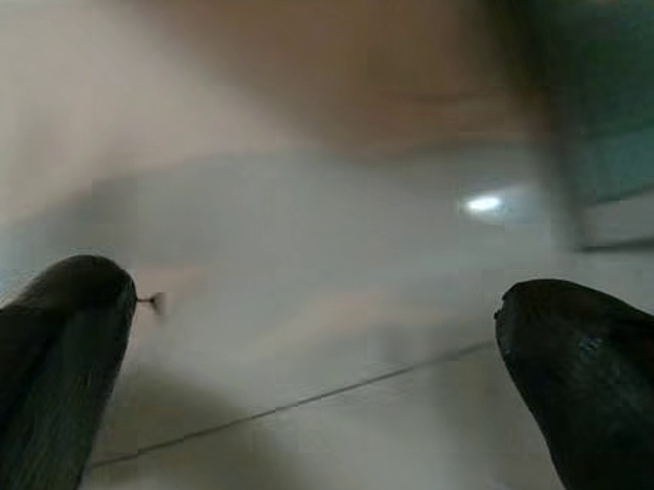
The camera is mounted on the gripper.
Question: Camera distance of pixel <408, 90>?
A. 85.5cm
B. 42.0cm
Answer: A

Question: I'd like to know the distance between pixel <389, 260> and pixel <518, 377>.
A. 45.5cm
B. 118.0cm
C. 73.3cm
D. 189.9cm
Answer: C

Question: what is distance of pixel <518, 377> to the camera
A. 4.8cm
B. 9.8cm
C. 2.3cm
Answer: B

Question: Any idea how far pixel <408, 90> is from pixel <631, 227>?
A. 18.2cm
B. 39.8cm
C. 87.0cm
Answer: B

